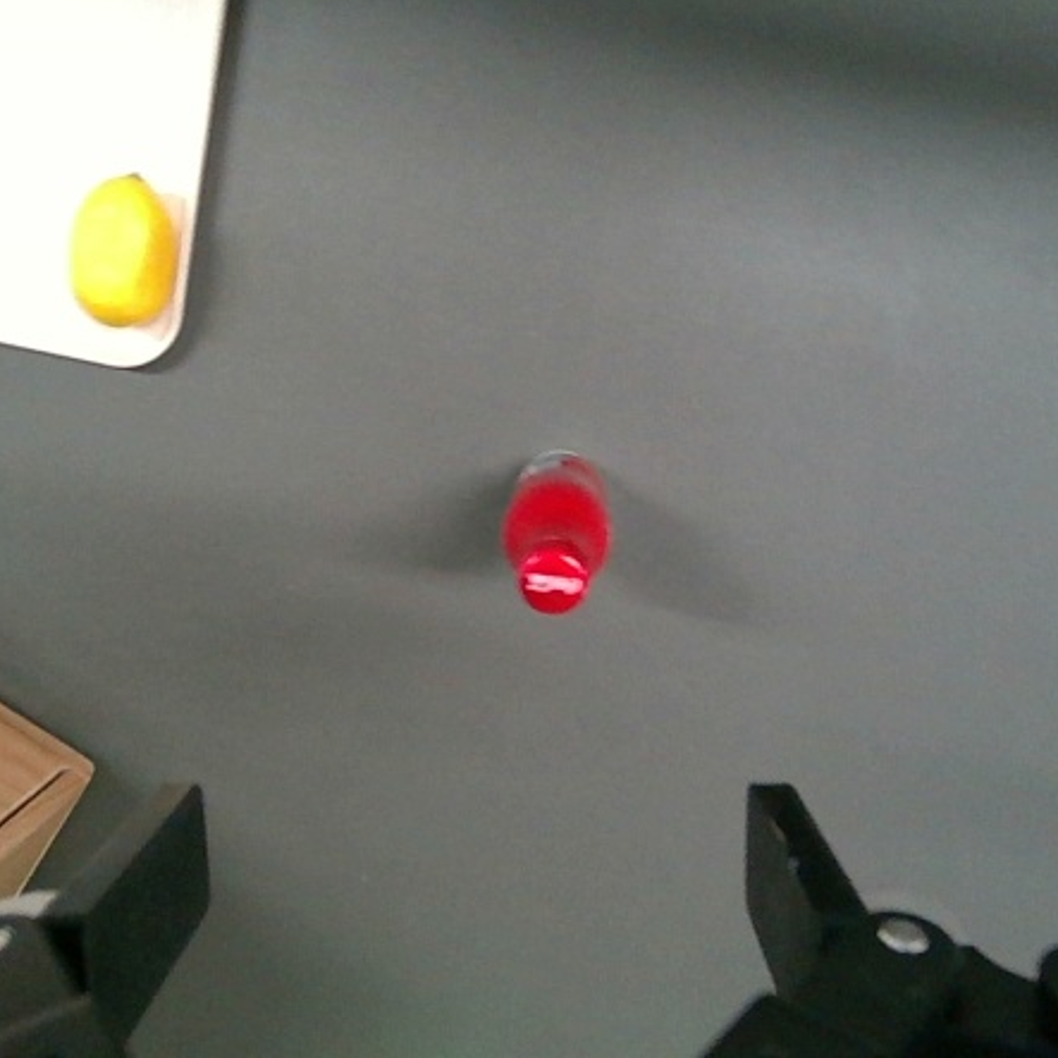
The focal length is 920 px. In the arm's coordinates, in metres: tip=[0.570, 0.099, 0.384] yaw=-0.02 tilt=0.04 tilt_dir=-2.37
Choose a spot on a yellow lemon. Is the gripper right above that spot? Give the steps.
Yellow lemon: pixel (122, 268)
Spot straight below the gripper: (526, 495)
Gap right in the image ≈ -0.216 m
Gap up in the image ≈ 0.120 m
Image right, in the arm's axes = (cos(yaw), sin(yaw)) = (cos(-0.02), sin(-0.02)) = (1.000, -0.020)
Image up, in the arm's axes = (-sin(yaw), cos(yaw)) = (0.020, 1.000)
Move = gap right × image right + gap up × image up = -0.216 × (1.000, -0.020) + 0.120 × (0.020, 1.000) = (-0.214, 0.124) m
Target = tip + move = (0.570, 0.099) + (-0.214, 0.124) = (0.356, 0.223) m
Distance to move = √((-0.214)² + 0.124²) = 0.247 m
Lined up (within 0.02 m)? 0.247 ≥ 0.02, so no
